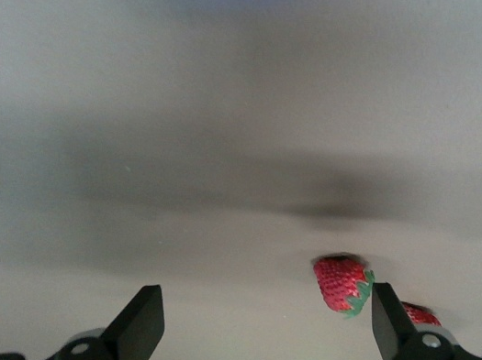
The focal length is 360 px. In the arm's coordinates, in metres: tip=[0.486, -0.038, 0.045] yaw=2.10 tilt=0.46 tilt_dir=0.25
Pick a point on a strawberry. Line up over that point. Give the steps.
Strawberry: at (345, 282)
Where the gripper would land: (284, 214)
Error right in the picture ≈ 0.039 m
Error up in the picture ≈ -0.032 m
Picture right, in the arm's axes = (cos(yaw), sin(yaw)) = (cos(2.10), sin(2.10)) = (-0.505, 0.863)
Picture up, in the arm's axes = (-sin(yaw), cos(yaw)) = (-0.863, -0.505)
Move = error right × picture right + error up × picture up = 0.039 × (-0.505, 0.863) + (-0.032) × (-0.863, -0.505) = (0.008, 0.050) m
New position = tip + move = (0.486, -0.038) + (0.008, 0.050) = (0.494, 0.012) m
Distance to move = √(0.008² + 0.050²) = 0.051 m
Already lined up (within 0.02 m)? 0.051 ≥ 0.02, so no
